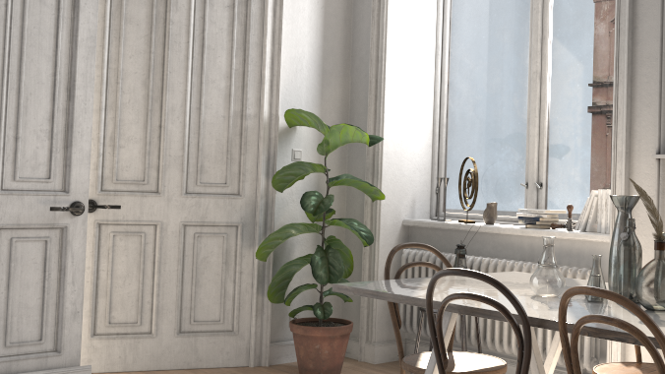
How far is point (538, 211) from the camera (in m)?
5.224
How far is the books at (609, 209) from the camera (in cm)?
487.1
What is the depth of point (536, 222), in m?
5.232
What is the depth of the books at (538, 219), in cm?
524.2
